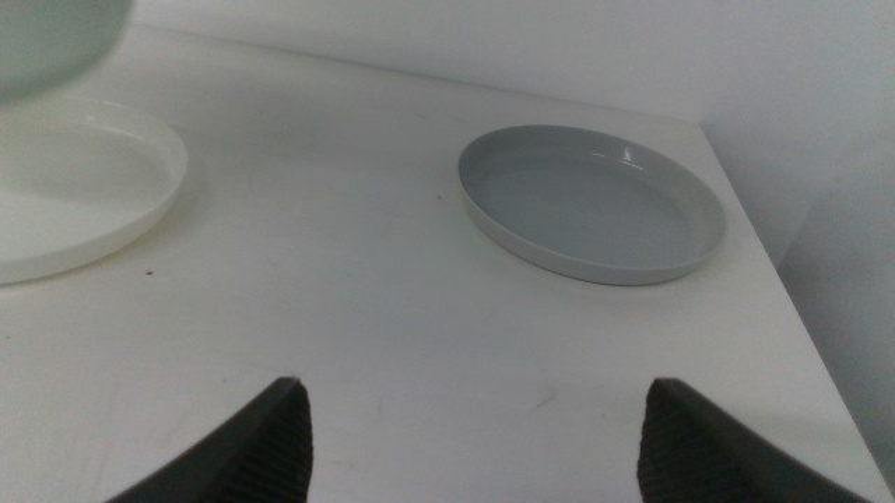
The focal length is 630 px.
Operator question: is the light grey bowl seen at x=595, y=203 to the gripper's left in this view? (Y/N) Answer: N
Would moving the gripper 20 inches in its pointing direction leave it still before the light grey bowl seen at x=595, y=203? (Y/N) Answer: N
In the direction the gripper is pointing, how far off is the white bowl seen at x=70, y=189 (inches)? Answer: approx. 10.5 inches
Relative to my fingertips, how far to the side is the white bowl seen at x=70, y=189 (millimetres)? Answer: left by 232 millimetres
